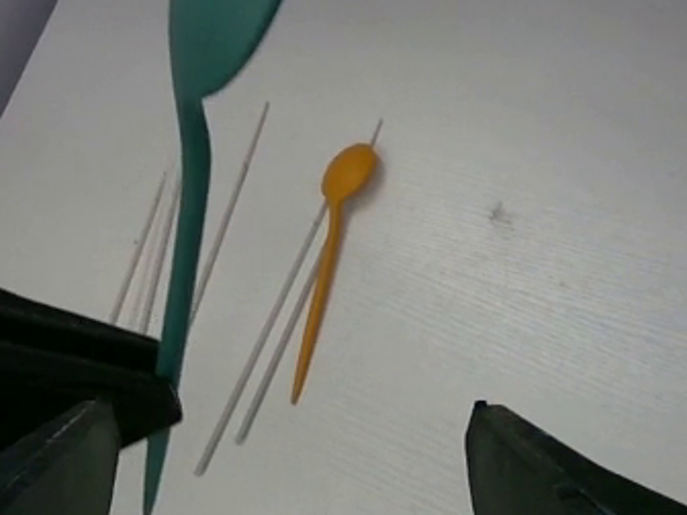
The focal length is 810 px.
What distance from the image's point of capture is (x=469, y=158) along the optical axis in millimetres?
512

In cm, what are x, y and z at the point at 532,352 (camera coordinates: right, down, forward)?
(10.5, 5.4, 45.6)

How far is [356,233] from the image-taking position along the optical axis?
528 mm

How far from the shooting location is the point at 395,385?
0.482 meters

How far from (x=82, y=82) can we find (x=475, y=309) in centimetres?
41.0

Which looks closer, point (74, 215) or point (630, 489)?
point (630, 489)

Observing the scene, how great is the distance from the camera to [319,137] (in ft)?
1.853

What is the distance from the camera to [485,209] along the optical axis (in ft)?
1.629

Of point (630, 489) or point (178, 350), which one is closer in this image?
point (630, 489)

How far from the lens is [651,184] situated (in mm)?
461

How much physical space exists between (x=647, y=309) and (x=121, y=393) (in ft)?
1.099

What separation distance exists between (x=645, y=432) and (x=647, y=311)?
6.4cm

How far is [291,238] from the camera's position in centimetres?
54.7

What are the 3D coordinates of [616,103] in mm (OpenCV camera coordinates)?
(158, -89, 485)

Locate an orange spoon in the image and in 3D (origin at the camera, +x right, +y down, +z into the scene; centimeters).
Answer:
(336,240), at (-0.5, -1.1, 52.8)

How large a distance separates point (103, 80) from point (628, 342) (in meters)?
0.472

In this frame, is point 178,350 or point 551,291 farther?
point 551,291

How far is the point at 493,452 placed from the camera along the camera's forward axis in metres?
0.127
